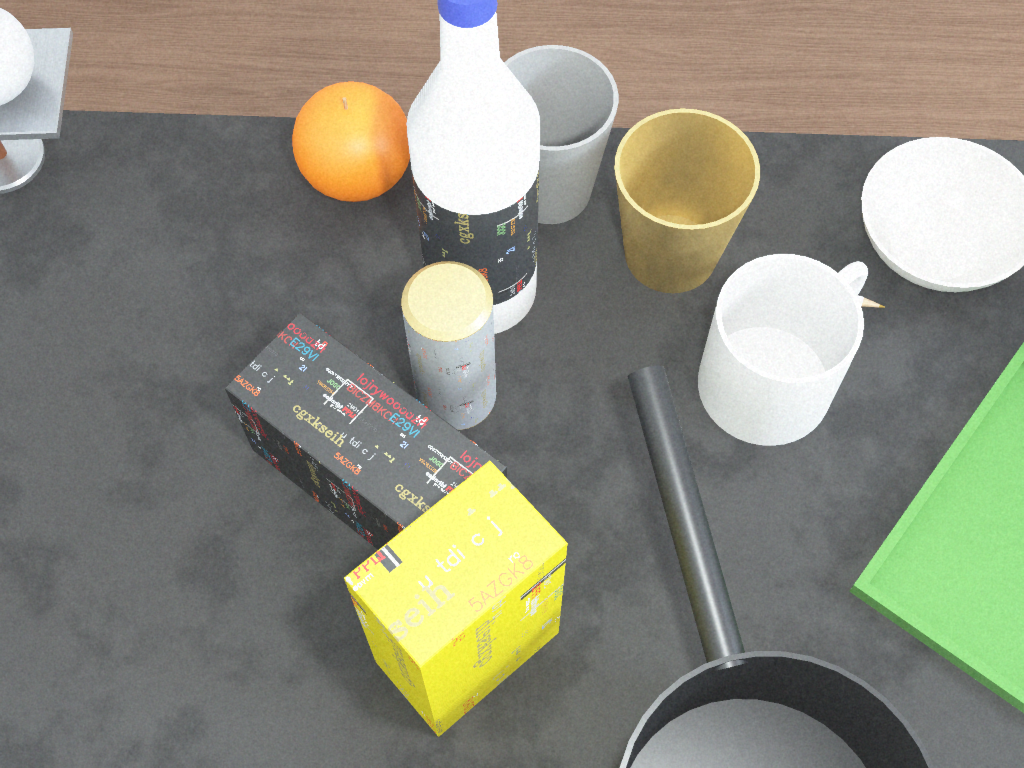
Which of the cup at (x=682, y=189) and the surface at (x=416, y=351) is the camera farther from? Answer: The cup at (x=682, y=189)
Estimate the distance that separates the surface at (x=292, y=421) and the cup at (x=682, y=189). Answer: 32.5 cm
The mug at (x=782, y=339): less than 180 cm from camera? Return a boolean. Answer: True
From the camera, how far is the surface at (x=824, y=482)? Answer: 87.0 cm
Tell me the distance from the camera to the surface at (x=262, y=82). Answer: 205.6 cm
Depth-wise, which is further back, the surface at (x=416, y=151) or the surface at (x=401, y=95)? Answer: The surface at (x=401, y=95)
